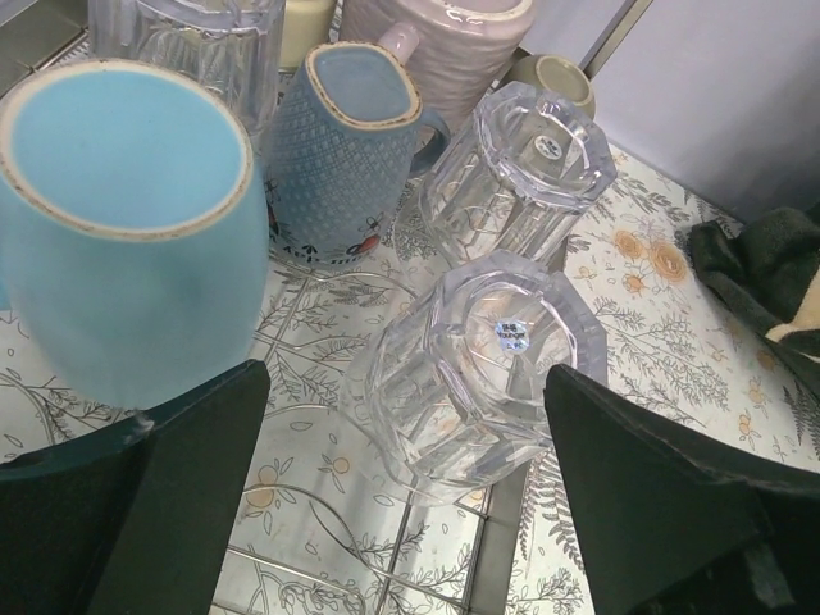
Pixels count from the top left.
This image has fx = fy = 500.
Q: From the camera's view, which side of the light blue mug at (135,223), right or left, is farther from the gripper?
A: Left.
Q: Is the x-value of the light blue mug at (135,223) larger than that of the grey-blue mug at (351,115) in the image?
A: No.
